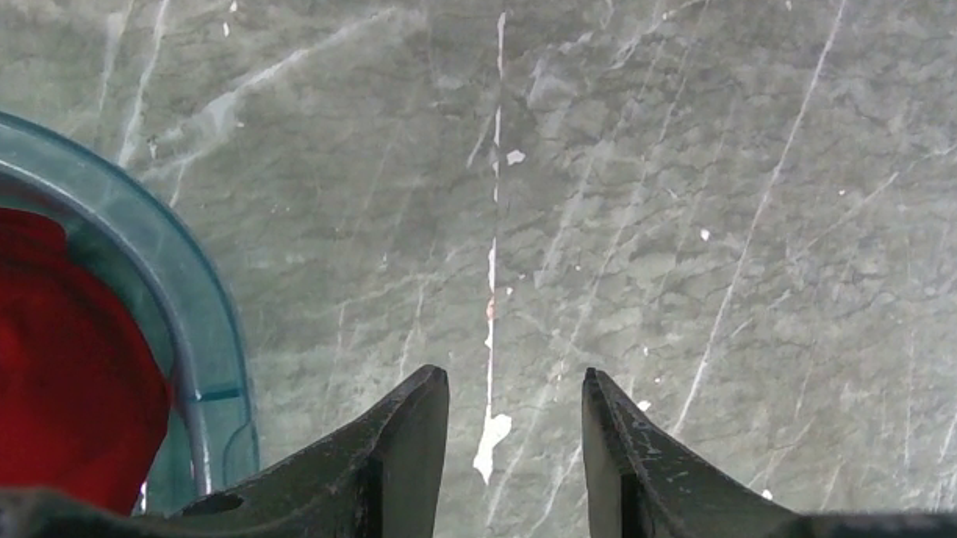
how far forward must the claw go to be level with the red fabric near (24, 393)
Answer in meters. 0.011 m
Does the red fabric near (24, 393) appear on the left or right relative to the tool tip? left
